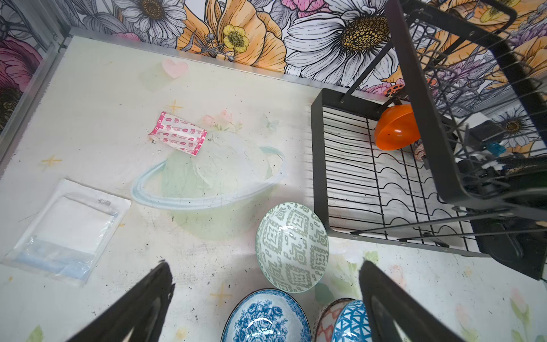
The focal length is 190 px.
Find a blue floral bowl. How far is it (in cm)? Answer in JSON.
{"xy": [266, 317], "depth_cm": 28.6}
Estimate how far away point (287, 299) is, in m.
0.269
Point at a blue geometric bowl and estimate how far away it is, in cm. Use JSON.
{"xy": [352, 329], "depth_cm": 23.9}
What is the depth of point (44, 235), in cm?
25.8
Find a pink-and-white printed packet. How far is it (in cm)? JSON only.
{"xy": [173, 131], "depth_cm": 35.9}
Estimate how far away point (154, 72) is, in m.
0.395
